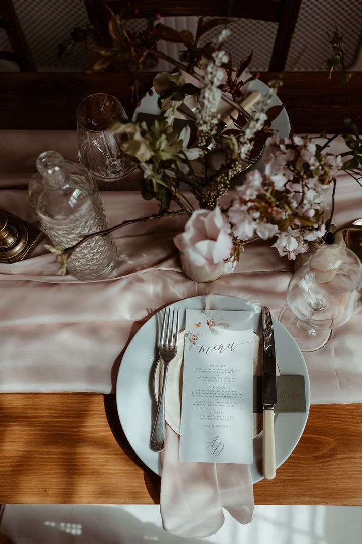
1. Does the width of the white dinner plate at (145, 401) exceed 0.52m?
nope
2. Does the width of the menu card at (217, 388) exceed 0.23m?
nope
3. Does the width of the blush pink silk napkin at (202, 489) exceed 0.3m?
nope
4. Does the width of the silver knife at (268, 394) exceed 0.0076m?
yep
